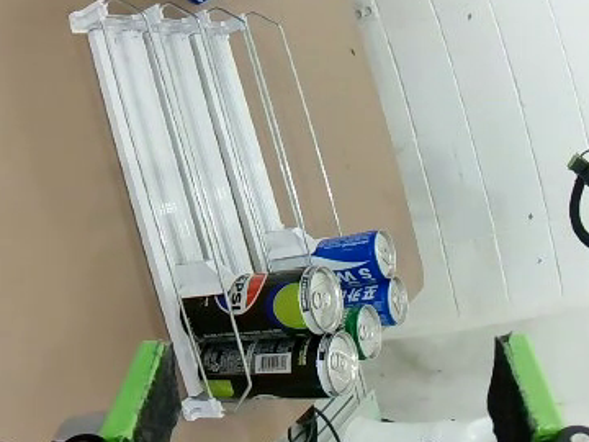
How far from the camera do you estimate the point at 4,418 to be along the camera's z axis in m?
0.366

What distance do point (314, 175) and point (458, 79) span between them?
4.275 ft

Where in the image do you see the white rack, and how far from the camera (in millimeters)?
(182, 128), 566 millimeters

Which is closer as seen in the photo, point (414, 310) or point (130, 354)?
point (130, 354)

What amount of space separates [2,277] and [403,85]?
70.93 inches

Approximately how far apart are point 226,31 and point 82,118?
0.249 m

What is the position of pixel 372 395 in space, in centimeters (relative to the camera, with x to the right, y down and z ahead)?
(15.6, 34.5, 113.9)

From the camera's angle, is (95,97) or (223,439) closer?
(95,97)

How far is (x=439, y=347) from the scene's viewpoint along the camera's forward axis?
83.06 inches

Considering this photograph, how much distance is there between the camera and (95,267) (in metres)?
0.461

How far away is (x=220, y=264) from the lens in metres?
0.572

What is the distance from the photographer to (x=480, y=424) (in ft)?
3.054

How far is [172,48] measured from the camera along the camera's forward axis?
0.577 meters

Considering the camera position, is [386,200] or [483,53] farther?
[483,53]

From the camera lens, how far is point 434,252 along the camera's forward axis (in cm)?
207.1

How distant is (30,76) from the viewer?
1.411 feet

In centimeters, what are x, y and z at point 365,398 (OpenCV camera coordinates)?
(14.0, 34.3, 111.3)

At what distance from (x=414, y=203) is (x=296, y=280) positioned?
1675 millimetres
